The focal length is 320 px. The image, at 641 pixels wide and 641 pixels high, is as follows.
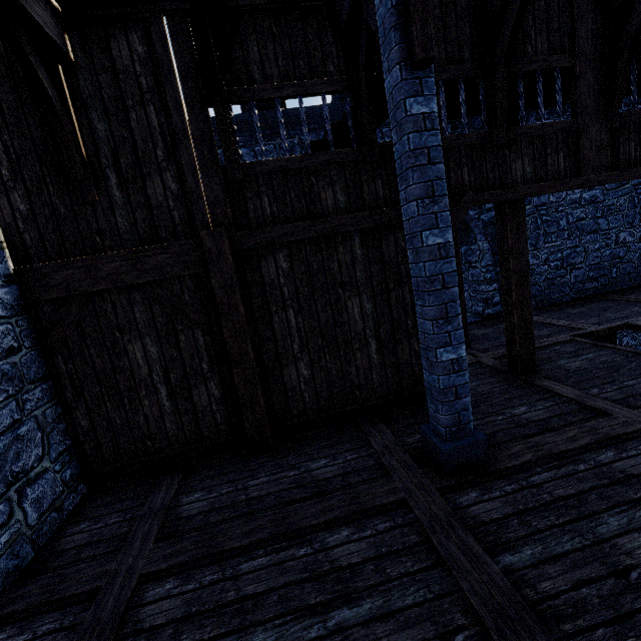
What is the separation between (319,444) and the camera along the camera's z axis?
469 cm

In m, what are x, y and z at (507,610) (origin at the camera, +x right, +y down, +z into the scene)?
(1.27, 1.97, 2.18)

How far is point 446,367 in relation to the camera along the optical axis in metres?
3.43

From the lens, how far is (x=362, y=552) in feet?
9.32

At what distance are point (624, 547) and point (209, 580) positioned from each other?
3.39 metres

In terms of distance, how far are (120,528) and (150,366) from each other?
6.34 ft

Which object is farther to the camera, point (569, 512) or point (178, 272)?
point (178, 272)

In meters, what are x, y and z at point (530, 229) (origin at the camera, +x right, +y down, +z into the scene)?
(6.45, -2.79, 9.86)

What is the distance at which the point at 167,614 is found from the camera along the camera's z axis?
8.54 feet

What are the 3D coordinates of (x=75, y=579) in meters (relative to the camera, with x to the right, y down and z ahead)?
(-2.35, 2.48, 3.07)

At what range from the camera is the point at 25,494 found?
3568 millimetres

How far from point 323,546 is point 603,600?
6.77ft

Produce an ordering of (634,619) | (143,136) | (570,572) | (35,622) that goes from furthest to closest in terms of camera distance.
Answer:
(143,136)
(35,622)
(570,572)
(634,619)

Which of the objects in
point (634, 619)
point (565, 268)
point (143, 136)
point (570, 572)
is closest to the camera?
point (634, 619)

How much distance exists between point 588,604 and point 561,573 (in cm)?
23

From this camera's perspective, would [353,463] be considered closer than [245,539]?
No

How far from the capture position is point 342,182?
459 centimetres

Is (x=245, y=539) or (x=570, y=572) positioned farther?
(x=245, y=539)

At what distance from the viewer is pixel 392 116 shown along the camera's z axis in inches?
127

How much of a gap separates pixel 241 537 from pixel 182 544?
2.04ft

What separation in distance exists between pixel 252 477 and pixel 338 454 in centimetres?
116

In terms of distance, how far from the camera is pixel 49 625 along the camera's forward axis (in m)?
2.69

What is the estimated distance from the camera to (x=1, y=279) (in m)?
3.84
